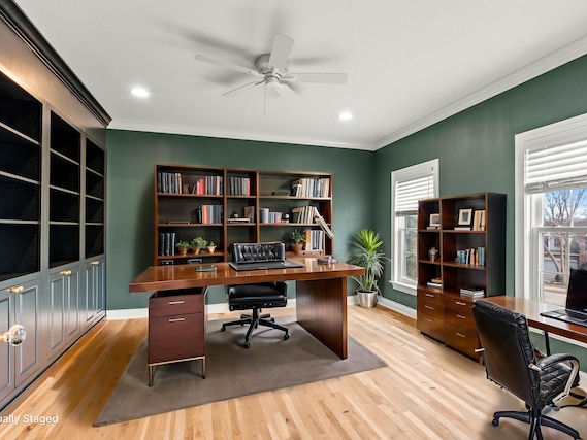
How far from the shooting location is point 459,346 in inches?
112

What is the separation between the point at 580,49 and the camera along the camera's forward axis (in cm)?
224

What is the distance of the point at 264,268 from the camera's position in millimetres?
2639

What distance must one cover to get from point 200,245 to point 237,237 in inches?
22.9

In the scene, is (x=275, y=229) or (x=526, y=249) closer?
(x=526, y=249)

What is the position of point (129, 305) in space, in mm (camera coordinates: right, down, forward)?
(-2147, 1121, 3979)

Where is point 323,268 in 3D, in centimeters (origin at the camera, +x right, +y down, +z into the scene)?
(26, 43, 268)

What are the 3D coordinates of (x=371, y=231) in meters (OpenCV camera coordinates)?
(1.27, 0.18, 4.93)

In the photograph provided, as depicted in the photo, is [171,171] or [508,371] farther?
[171,171]

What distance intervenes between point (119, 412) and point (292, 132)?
368 cm

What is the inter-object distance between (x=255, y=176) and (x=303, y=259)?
151 cm

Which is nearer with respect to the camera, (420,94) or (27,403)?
(27,403)

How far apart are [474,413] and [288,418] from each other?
3.98 ft

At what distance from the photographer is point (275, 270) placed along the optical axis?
2568 millimetres

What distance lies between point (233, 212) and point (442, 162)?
2793 millimetres

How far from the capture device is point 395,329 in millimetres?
3570

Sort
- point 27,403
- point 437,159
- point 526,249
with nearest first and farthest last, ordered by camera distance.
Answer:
point 27,403 → point 526,249 → point 437,159

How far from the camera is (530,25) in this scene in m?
2.05

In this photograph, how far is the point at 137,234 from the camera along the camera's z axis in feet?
13.2

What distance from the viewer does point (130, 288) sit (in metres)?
2.02

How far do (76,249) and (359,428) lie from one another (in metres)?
3.08

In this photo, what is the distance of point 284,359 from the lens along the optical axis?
2.76 m

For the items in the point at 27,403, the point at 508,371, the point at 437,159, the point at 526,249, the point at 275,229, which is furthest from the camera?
the point at 275,229
